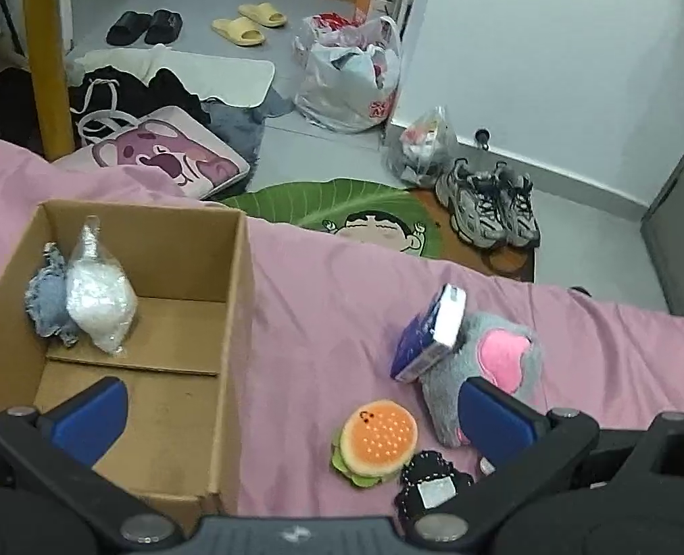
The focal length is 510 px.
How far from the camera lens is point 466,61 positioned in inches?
46.85

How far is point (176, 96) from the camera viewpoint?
1191 millimetres

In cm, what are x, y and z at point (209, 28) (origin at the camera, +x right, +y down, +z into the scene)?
(-49.0, -95.8, 170.9)

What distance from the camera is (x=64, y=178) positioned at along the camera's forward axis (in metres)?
0.418

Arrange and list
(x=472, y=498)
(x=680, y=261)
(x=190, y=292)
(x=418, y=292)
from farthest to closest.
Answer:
(x=680, y=261)
(x=418, y=292)
(x=190, y=292)
(x=472, y=498)

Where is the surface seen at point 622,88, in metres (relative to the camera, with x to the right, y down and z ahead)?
(0.778, -0.504, 1.149)

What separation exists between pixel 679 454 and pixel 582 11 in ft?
4.226

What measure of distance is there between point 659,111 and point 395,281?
1226 mm

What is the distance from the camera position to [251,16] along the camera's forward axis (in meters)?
1.787

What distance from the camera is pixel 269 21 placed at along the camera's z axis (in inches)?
68.22

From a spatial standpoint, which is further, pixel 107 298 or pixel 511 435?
pixel 107 298

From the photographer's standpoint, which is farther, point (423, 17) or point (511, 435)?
point (423, 17)

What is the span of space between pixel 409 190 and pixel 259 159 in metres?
0.391

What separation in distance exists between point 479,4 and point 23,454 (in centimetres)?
127.9

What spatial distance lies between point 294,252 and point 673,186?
140.5 cm

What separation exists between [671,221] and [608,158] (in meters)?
0.285

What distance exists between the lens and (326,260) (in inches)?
17.19

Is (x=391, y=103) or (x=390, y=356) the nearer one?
(x=390, y=356)

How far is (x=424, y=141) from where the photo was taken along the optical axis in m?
1.223

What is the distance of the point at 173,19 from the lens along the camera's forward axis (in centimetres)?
156.6

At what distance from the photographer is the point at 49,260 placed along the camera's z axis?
1.037 ft

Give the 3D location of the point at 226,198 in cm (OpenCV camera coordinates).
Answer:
(-26.0, -18.0, 111.1)

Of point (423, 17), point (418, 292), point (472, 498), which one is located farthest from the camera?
point (423, 17)
